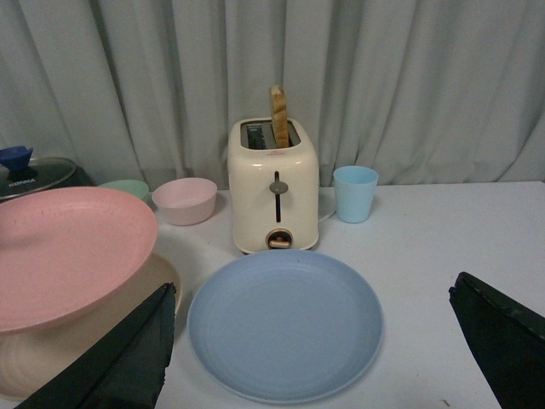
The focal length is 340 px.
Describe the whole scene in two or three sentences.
A white table stands in front of a pale grey curtain, with a cream toaster holding a slice of bread near the back. Around it are a blue plate, a pink plate over a beige one, a pink bowl, a green bowl, a blue cup and part of a pot with a glass lid. Dark gripper fingers reach in from the lower left and the right.
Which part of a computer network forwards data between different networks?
A router
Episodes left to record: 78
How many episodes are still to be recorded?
78 episodes
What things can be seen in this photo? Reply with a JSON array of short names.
["cream toaster", "slice of bread", "blue plate", "pink plate", "beige plate", "pink bowl", "green bowl", "blue cup", "pot with glass lid", "white table", "grey curtain", "dark gripper fingers"]
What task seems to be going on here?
Possibly moving bread from toaster to plate
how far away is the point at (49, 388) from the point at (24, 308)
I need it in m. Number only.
0.341
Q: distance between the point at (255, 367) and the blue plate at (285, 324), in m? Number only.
0.066
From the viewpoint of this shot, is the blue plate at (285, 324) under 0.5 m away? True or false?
true
